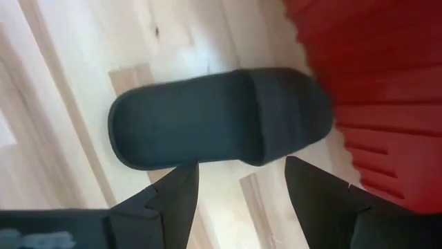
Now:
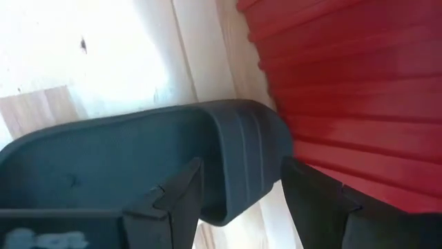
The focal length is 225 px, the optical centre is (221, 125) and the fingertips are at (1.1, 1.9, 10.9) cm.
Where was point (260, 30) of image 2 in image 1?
[294, 6]
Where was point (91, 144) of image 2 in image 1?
[164, 98]
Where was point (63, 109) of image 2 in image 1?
[145, 77]
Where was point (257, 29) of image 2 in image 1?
[292, 5]
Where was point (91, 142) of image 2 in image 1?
[164, 96]
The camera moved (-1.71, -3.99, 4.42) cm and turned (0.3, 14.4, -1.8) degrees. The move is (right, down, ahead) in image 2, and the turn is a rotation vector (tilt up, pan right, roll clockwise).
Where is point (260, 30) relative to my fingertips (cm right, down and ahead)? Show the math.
Same point in image 1: (294, 6)
Lens distortion: small
With the camera's turn undone = (294, 6) rotated by (-0.3, -14.4, 1.8) degrees = (238, 15)
Shift in x = 238 - 260 = -22 px
Pixels from centre = 238 - 221 = 17 px
Depth = (focal length × move right - pixels from centre × move ahead) / shift = (225 × (-1.71) - 17 × 4.42) / (-22) = (-384.75 - 75.14) / (-22) = -459.89 / (-22) = 20.9 cm
Right of the camera = (x - centre x) × depth / focal length = (260 - 221) × 20.9 / 225 = 3.6 cm
Down from the camera = (y - centre y) × depth / focal length = (30 - 125) × 20.9 / 225 = -8.8 cm
From the fingertips = (right, down, depth) - fingertips = (3.6, -8.8, 20.9) - (1.1, 1.9, 10.9) = (2.5, -10.7, 10.0) cm
Between the fingers? no
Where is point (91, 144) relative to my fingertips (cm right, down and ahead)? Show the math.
Same point in image 1: (164, 98)
Lens distortion: small
With the camera's turn undone = (164, 98) rotated by (-0.3, -14.4, 1.8) degrees = (99, 94)
Shift in y = 94 - 144 = -50 px
Pixels from centre = 94 - 125 = -31 px
Depth = (focal length × move down - pixels from centre × move ahead) / shift = (225 × (-3.99) - (-31) × 4.42) / (-50) = (-897.75 - (-137.02)) / (-50) = -760.73 / (-50) = 15.2 cm
Right of the camera = (x - centre x) × depth / focal length = (91 - 221) × 15.2 / 225 = -8.8 cm
Down from the camera = (y - centre y) × depth / focal length = (144 - 125) × 15.2 / 225 = 1.3 cm
From the fingertips = (right, down, depth) - fingertips = (-8.8, 1.3, 15.2) - (1.1, 1.9, 10.9) = (-9.9, -0.6, 4.3) cm
Between the fingers? no
